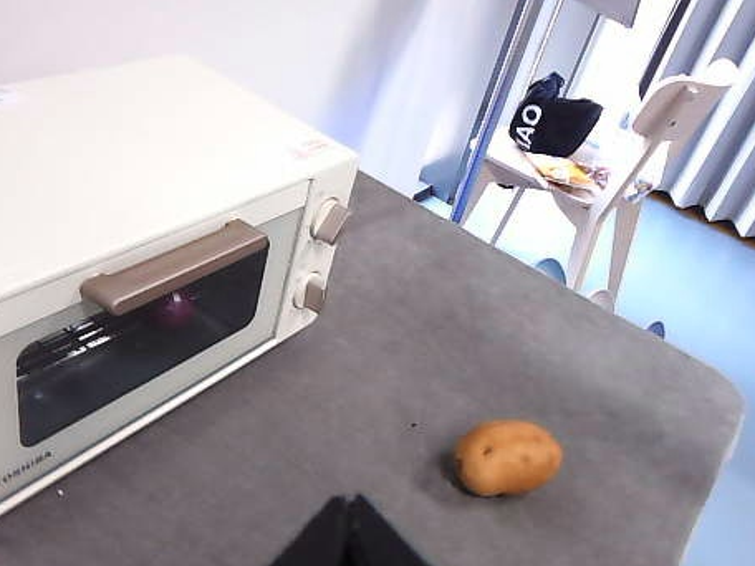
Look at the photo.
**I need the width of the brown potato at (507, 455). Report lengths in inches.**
2.4

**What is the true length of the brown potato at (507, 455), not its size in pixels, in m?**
0.090

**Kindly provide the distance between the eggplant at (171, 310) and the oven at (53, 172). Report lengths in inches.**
4.6

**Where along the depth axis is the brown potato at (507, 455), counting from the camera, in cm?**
61.1

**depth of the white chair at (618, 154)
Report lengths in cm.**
191.7

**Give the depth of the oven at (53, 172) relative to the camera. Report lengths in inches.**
19.0

